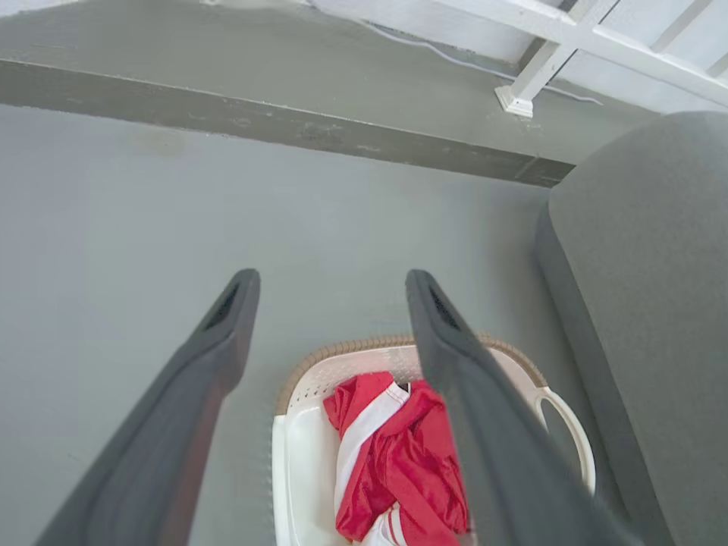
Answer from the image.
Input: nearer the camera? the point at <98, 233> or the point at <37, 481>
Output: The point at <37, 481> sits closer.
Input: nearer the camera? the point at <130, 152> or the point at <458, 142>
Output: The point at <130, 152> sits closer.
Input: nearer the camera? the point at <628, 301> or the point at <521, 362>
Output: The point at <521, 362> sits closer.
Input: What's the z-distance of the point at <120, 205> from the camera?
Output: Estimated at 0.456 m.
Input: Calculate the distance from the point at <628, 301> to the point at <130, 152>.
Output: Just about 0.693 m.
